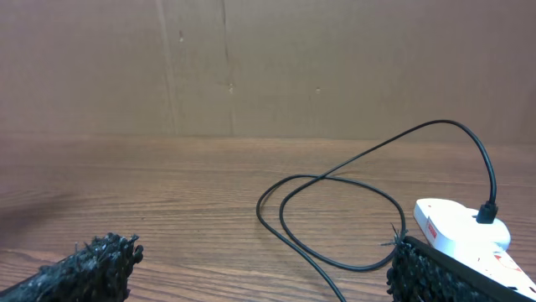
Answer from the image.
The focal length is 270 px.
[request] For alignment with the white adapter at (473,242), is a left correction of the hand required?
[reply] no
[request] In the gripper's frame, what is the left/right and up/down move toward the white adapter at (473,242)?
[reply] right: 20.5 centimetres, then down: 12.2 centimetres
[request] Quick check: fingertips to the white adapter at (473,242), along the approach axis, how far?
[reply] 13.4 centimetres
